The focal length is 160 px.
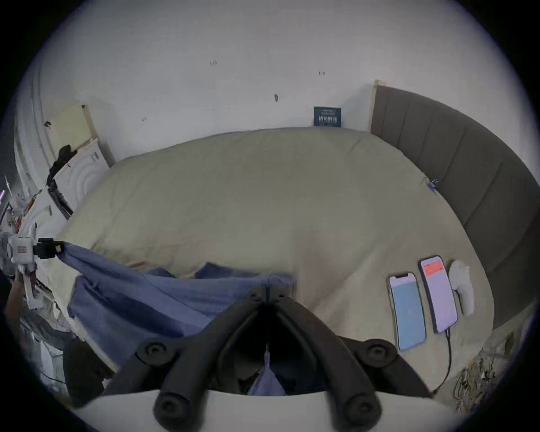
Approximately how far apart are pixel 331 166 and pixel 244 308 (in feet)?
1.654

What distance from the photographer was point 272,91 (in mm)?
742

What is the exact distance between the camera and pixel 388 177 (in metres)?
0.406

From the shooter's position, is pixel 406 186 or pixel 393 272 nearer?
pixel 393 272

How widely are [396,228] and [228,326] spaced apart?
388 mm

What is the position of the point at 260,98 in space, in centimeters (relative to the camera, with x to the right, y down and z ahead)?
(-5.9, -69.3, 77.4)

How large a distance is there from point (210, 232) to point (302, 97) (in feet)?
2.965

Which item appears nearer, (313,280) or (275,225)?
(313,280)

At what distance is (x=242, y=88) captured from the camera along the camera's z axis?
72.6 centimetres

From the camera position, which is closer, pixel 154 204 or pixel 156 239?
pixel 156 239

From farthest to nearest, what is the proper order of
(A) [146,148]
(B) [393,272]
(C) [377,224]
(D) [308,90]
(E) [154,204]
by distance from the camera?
1. (A) [146,148]
2. (D) [308,90]
3. (E) [154,204]
4. (C) [377,224]
5. (B) [393,272]

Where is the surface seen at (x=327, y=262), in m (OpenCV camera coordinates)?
(0.105, 0.085, 0.272)

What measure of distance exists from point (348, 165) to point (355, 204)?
19.3 centimetres

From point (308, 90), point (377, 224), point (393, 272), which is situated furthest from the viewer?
point (308, 90)

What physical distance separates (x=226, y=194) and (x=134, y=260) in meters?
0.313

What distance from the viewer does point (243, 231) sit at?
1.117 ft

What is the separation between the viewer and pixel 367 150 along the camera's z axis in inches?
21.62

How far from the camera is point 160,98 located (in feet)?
2.307

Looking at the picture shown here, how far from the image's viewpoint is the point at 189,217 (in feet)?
1.266

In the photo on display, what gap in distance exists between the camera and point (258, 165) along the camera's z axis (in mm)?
530

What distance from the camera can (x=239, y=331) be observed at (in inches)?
2.38

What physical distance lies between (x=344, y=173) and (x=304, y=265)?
32.7 cm

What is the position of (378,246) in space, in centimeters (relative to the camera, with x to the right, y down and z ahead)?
(22.1, 6.2, 27.4)
